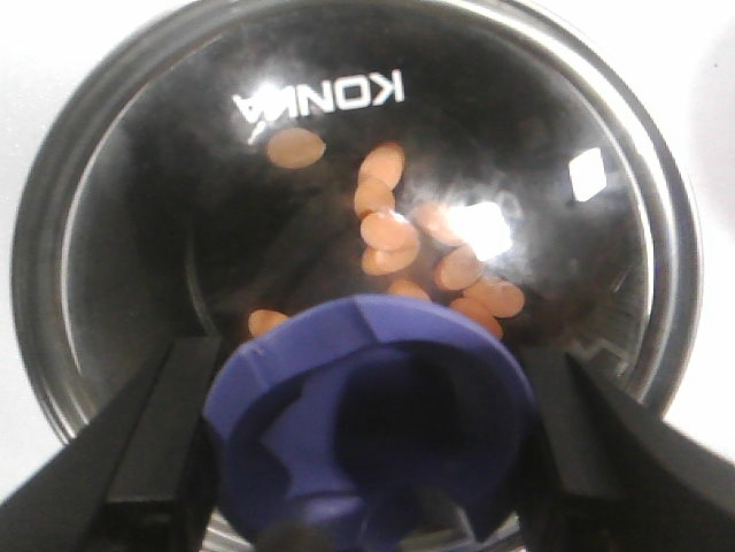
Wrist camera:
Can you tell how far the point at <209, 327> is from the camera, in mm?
~239 mm
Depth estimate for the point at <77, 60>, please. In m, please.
~0.240 m
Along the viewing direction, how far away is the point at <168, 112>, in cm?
~20.3 cm
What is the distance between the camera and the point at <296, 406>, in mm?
~89 mm
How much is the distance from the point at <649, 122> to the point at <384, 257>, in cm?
~11.8 cm
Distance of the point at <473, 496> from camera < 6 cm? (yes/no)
no
